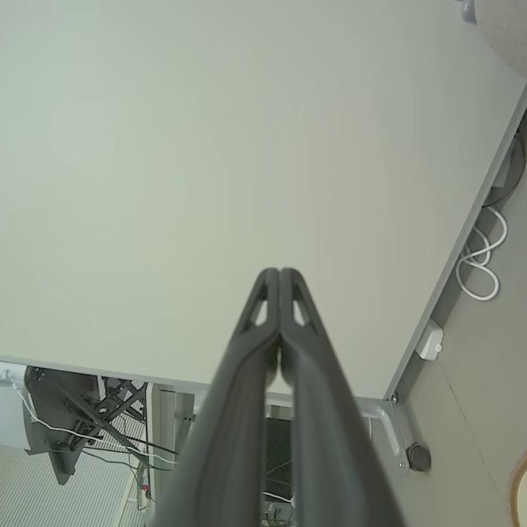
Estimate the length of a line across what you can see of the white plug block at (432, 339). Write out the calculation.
Physical size ≈ 9.5 cm
Edge pixels: (424, 359), (438, 326)
Apparent size = sqrt((438 - 424)^2 + (359 - 326)^2) = 36 px
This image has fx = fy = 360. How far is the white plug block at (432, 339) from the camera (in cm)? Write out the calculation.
Distance = focal length * physical size / apparent size = 360 * 9.5 / 36 = 95.0 cm
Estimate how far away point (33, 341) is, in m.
0.896
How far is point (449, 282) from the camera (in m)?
0.919
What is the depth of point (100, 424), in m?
1.034
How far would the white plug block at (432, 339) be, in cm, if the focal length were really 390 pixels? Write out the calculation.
Distance = focal length * physical size / apparent size = 390 * 9.5 / 36 = 102.9 cm
